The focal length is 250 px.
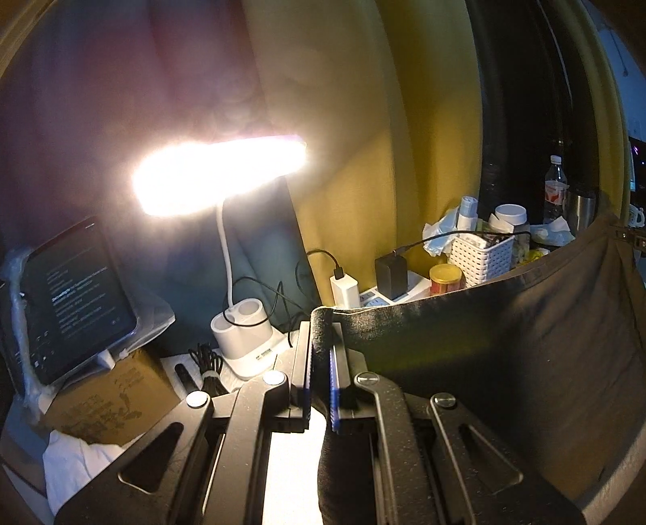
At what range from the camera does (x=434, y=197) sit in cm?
38.2

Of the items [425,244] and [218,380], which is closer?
[218,380]

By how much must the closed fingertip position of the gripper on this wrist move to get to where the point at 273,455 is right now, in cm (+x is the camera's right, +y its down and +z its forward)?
(-5.4, 17.7, 8.5)

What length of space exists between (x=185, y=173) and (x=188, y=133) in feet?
0.39

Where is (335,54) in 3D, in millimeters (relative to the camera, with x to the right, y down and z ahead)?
(16, -251, 212)

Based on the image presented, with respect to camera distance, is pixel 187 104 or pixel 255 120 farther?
pixel 255 120

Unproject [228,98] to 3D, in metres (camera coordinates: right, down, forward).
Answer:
(-0.106, -0.191, 0.219)

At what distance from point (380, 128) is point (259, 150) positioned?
171 mm

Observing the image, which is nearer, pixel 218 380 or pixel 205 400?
pixel 205 400

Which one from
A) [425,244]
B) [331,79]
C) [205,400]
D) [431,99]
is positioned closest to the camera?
[205,400]

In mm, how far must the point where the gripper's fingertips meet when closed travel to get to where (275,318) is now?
295

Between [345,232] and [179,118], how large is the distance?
270 millimetres

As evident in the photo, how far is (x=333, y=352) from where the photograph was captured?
3.76 inches

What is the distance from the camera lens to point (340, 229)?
35.4 cm

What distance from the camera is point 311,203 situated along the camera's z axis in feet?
1.06

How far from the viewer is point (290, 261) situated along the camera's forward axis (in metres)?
0.37

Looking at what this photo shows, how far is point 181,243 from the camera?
0.932ft

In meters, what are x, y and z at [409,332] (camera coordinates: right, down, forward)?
(0.047, 0.035, 0.124)

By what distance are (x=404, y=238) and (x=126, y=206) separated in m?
0.43

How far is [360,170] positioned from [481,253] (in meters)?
0.21

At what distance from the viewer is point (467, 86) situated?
0.796ft

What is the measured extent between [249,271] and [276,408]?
0.29 metres

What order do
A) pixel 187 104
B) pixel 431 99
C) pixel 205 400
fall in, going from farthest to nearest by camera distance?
pixel 431 99 → pixel 187 104 → pixel 205 400

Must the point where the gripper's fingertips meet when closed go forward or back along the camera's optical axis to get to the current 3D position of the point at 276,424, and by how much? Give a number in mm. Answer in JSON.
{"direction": "back", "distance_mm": 65}

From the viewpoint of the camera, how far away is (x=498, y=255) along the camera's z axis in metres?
0.32

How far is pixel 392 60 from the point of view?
277 mm

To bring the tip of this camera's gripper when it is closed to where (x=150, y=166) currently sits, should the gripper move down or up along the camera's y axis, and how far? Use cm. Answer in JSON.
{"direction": "up", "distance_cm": 10.0}
